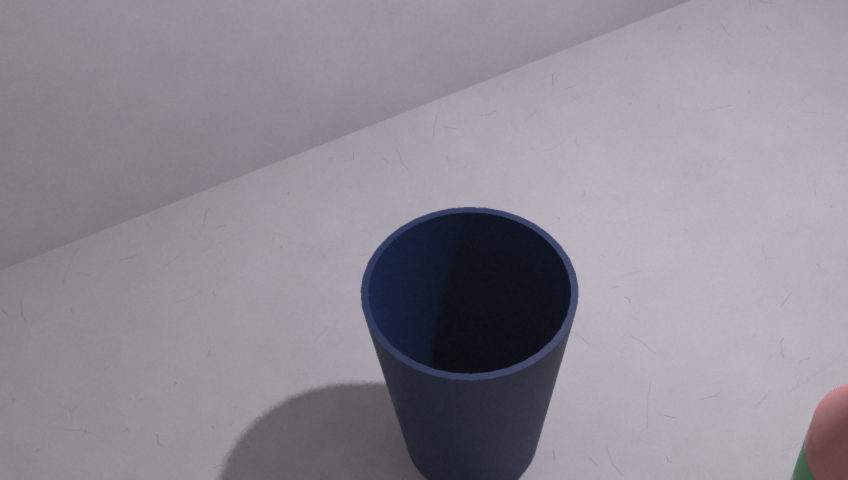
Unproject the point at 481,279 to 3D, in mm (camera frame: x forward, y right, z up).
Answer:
(592, 26, -18)

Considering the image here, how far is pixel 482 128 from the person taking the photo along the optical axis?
755 mm

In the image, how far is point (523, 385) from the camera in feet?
1.73

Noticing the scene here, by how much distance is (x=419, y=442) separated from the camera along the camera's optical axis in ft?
1.90

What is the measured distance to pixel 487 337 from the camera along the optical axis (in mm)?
618

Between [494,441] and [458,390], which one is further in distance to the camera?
[494,441]

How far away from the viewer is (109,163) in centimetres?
68.6

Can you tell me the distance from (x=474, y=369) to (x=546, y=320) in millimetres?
69

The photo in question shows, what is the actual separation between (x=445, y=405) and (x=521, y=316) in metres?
0.08

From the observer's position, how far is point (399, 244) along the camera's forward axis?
0.56 m

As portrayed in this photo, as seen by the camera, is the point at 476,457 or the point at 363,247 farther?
the point at 363,247

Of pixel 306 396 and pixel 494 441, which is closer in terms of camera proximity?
pixel 494 441

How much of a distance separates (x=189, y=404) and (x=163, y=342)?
0.04 m

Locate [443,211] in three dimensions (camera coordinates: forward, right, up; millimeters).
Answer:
(566, 8, 12)

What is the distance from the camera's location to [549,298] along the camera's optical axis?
56.9 centimetres

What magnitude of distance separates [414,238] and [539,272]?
0.06 meters

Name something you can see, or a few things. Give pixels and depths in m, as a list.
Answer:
- cup (470, 323): 0.613 m

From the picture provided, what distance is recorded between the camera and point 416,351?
0.61 m
